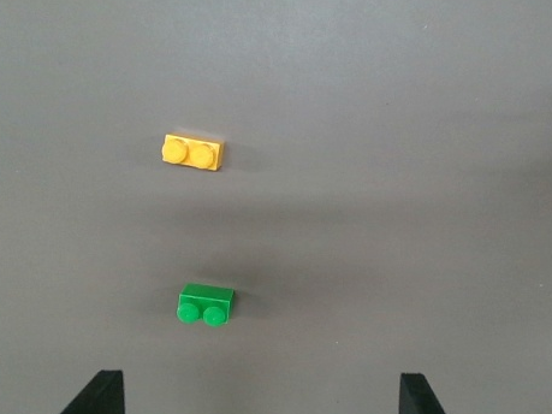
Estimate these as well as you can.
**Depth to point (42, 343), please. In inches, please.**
The camera is 25.4 inches from point (42, 343).

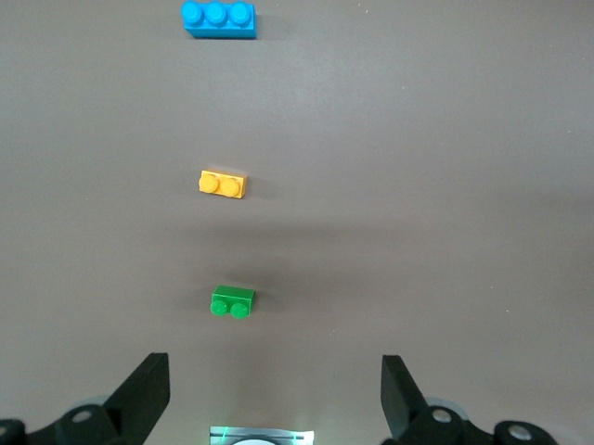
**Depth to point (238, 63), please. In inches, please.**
The camera is 20.8 inches from point (238, 63).

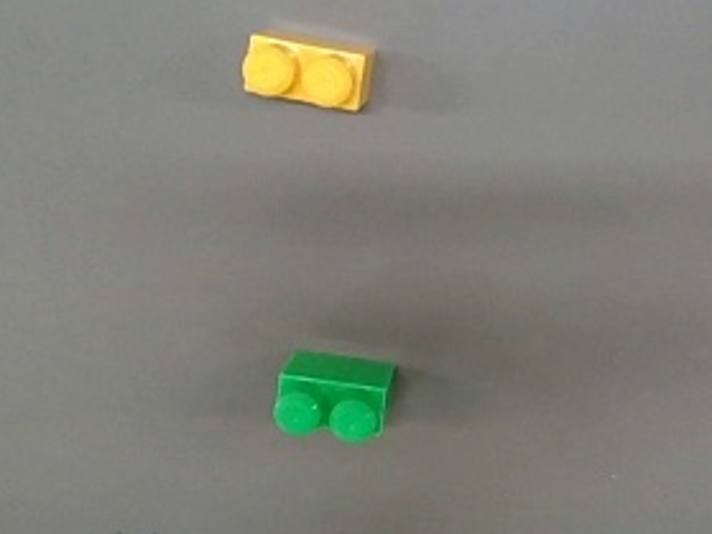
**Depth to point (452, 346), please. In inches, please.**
The camera is 24.2 inches from point (452, 346).

